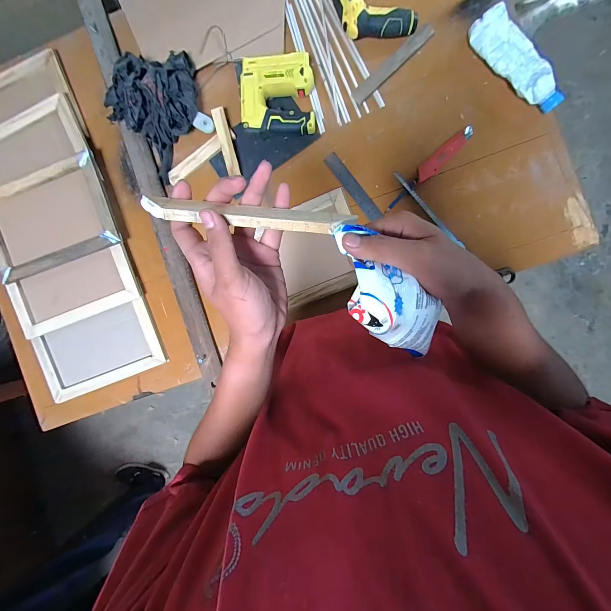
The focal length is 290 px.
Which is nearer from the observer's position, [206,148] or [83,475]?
[206,148]

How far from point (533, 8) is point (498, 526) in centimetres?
200.5

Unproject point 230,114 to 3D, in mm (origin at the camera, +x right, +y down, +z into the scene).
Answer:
(-165, -419, 625)

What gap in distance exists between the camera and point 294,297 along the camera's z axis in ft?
2.06

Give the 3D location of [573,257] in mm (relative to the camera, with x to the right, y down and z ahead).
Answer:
(1214, -219, 1294)

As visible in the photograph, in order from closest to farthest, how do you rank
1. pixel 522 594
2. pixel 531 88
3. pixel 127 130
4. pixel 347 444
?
pixel 522 594, pixel 347 444, pixel 531 88, pixel 127 130

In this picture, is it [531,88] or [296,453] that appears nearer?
[296,453]

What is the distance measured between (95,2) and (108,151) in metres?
0.31

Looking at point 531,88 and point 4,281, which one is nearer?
point 531,88

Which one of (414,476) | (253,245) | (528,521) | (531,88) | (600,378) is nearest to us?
(528,521)

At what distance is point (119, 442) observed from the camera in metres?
1.57

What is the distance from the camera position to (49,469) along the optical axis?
1398 millimetres

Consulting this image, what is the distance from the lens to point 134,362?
671mm

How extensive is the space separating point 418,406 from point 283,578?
0.16 meters

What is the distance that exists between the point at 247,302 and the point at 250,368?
88 millimetres

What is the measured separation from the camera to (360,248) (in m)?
0.24

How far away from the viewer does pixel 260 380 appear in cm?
31.7

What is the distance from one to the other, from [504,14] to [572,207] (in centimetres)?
38.3

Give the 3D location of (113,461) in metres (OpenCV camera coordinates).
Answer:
(-1.058, 0.861, 1.572)

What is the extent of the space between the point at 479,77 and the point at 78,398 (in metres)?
1.13

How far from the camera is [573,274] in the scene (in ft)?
4.21

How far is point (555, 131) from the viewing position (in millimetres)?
569

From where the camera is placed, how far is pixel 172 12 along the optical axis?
0.61 meters
